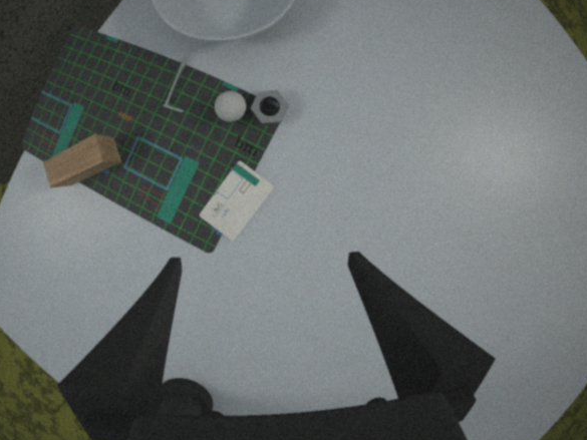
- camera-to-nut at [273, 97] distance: 0.374 m
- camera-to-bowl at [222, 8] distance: 0.366 m
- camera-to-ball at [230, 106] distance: 0.354 m
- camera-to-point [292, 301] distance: 0.430 m
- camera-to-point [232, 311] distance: 0.427 m
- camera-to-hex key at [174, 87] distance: 0.375 m
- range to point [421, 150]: 0.413 m
